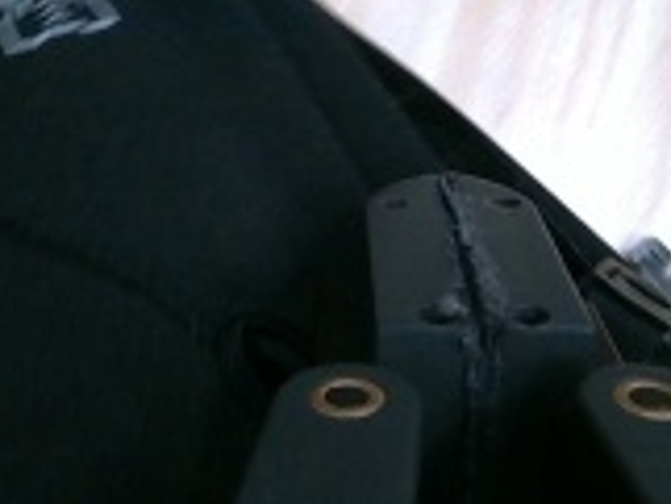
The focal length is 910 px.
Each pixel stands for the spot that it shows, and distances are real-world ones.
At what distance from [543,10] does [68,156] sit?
0.274 ft

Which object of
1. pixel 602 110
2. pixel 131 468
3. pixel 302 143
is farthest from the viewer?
pixel 602 110

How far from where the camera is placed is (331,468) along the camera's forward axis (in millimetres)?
65

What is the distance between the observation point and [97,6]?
4.47 inches

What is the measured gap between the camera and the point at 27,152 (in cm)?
10.1

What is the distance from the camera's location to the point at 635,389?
7.3 centimetres

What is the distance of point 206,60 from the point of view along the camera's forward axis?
0.378ft

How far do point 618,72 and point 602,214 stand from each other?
0.026 metres

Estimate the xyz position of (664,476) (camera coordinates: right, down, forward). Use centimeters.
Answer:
(2.3, 1.6, 6.3)

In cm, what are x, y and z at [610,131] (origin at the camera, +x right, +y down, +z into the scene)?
(4.4, -2.0, 14.3)

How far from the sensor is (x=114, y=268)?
9.9cm

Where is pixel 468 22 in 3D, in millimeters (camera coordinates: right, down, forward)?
(21, -37, 143)

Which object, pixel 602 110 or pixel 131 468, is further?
pixel 602 110

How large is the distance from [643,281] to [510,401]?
0.049m

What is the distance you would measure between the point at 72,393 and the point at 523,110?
0.082 meters

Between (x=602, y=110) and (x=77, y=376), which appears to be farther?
(x=602, y=110)

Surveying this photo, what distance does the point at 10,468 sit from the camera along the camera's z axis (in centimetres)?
9.1

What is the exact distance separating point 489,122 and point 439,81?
10 mm

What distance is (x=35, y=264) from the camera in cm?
9.8

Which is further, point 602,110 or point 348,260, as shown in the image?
point 602,110

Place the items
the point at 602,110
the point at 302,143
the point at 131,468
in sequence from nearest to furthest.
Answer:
the point at 131,468, the point at 302,143, the point at 602,110

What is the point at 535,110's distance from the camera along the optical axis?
0.463ft

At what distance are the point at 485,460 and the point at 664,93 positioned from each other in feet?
0.293
